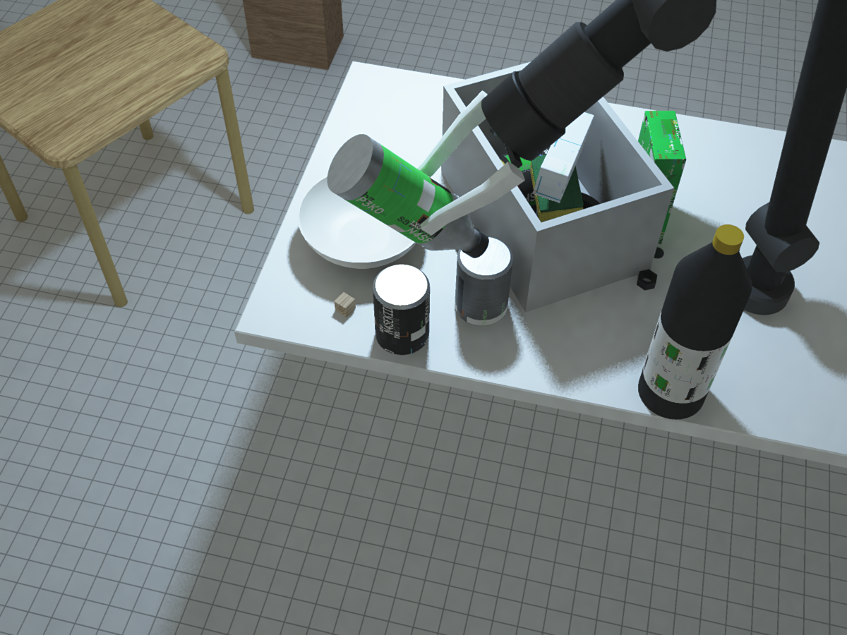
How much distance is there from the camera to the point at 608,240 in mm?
1353

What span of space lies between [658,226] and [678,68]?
1524mm

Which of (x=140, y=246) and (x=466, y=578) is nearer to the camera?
(x=466, y=578)

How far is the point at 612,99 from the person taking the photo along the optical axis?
8.753ft

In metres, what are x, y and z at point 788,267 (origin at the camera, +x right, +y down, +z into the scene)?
(0.482, -0.067, 1.332)

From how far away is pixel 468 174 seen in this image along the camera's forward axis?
1.457 meters

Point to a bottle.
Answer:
(399, 195)

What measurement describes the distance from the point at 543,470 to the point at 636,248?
733 mm

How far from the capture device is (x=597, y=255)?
1.371 meters

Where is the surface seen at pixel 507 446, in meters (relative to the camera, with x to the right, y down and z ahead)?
(0.171, 0.261, 2.039)

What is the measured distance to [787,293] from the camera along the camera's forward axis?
4.552ft

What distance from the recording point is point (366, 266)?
4.594 ft

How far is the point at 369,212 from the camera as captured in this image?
3.277 ft

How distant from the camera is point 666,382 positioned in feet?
4.106

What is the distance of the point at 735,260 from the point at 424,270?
1.611 ft

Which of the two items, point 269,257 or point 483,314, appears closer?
point 483,314

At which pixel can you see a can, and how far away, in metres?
[401, 309], 1.278 metres

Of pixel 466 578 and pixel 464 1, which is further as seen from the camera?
pixel 464 1

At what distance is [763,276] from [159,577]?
1.202 m
